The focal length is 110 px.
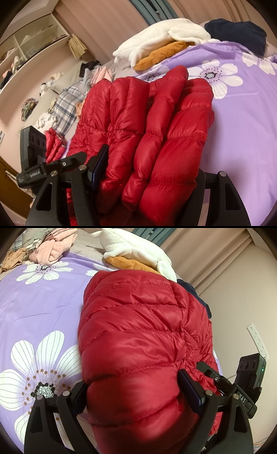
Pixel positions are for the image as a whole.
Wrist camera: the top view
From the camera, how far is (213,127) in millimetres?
181

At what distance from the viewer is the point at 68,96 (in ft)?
2.888

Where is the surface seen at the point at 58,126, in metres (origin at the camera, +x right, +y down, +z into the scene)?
(-0.684, 0.068, 0.718)

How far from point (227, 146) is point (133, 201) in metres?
0.182

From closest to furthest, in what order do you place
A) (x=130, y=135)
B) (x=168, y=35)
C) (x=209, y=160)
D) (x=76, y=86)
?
1. (x=130, y=135)
2. (x=209, y=160)
3. (x=168, y=35)
4. (x=76, y=86)

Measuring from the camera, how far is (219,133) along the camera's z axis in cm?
16.5

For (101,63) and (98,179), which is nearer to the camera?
(98,179)

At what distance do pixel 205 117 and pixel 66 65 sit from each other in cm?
176.7

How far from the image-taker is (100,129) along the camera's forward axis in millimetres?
123

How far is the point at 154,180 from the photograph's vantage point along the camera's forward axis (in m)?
0.075

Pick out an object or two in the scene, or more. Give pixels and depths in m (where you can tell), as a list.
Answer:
- dark navy garment (239,38)
- fluffy white fleece garment (156,40): 0.403 m

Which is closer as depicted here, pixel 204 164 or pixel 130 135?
pixel 130 135

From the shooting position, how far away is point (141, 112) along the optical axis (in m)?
0.100

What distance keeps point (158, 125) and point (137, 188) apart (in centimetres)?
5.6

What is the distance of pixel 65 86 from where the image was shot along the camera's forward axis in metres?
1.033

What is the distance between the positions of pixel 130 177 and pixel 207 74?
0.392m

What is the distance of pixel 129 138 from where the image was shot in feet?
0.309

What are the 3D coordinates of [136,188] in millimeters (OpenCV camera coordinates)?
(-2, 58, 73)
